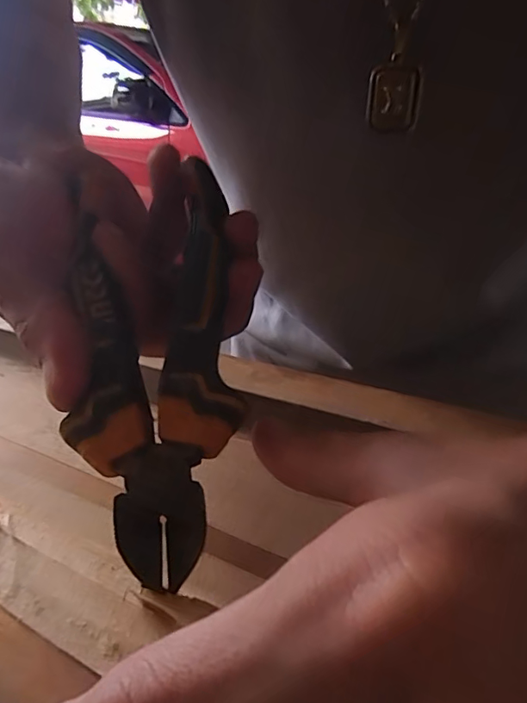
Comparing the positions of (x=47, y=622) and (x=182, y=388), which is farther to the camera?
(x=182, y=388)

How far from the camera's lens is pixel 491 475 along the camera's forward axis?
78 millimetres

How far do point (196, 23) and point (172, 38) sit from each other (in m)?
0.023

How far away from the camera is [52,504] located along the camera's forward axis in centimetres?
16.6

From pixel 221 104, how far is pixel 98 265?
0.114 metres

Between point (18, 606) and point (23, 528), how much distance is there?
0.104 ft

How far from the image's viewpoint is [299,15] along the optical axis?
16.8 centimetres

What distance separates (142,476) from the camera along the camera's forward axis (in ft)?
0.437

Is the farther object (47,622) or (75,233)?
(75,233)

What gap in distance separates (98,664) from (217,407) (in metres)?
0.064

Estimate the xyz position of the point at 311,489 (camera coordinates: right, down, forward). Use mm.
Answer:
(12, 36, 127)

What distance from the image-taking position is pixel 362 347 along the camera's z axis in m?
0.362

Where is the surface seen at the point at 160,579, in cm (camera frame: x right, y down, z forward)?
(-2.6, 5.8, 12.6)

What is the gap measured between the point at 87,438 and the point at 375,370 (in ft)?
0.857

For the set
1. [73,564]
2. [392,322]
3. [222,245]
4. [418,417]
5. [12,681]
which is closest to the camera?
[12,681]

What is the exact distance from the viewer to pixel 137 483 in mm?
133

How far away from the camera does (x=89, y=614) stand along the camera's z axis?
113 mm

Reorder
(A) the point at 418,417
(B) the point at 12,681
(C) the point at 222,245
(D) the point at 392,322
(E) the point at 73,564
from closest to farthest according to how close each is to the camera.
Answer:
(B) the point at 12,681 < (E) the point at 73,564 < (C) the point at 222,245 < (A) the point at 418,417 < (D) the point at 392,322

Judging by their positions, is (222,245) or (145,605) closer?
(145,605)

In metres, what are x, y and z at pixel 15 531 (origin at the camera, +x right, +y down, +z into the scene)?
(-0.071, 0.051, 0.141)

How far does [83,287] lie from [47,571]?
8.5 centimetres

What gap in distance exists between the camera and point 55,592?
119 millimetres

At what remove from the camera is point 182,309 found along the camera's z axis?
15.4cm
